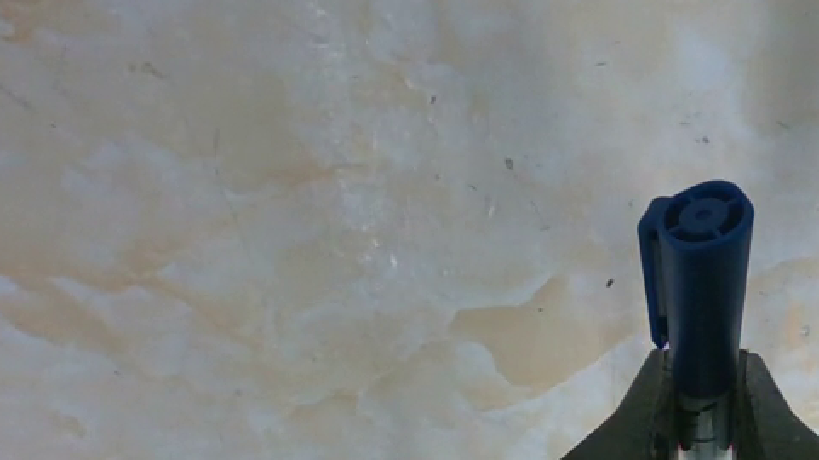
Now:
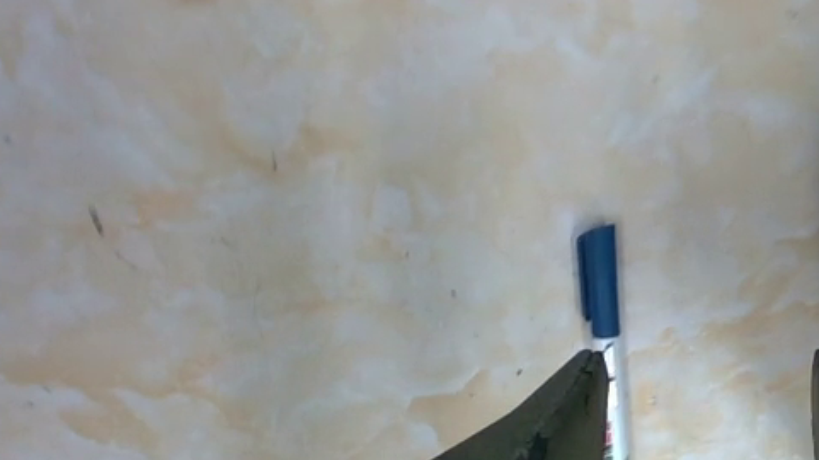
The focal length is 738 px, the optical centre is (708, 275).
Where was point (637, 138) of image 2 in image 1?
out of view
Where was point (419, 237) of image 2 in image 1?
[451, 71]
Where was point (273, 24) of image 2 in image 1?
out of view
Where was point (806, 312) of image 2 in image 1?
out of view
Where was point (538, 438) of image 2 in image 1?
on the gripper
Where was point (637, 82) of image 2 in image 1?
out of view
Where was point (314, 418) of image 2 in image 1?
[325, 328]
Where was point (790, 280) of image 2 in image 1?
out of view
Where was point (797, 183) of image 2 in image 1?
out of view
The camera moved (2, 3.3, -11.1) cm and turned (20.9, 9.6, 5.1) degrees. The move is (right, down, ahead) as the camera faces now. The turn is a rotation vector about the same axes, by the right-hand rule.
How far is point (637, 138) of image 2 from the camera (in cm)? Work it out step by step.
In image 1: out of view, so can't triangulate
Depth by eye ≈ 28.3 cm
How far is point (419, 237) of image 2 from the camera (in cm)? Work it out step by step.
In image 1: (451, 71)
Lens distortion: small
Corrected for the turn = (451, 71) rotated by (-20.9, -9.6, -5.1) degrees = (305, 371)
Shift in y = 371 - 237 = 134 px
Pixels from centre = 371 - 275 = 96 px
Depth = (focal length * move down - pixels from centre * move ahead) / shift = (738 * 3.3 - 96 * (-11.1)) / 134 = (2435.4 - (-1065.6)) / 134 = 3501 / 134 = 26.1 cm
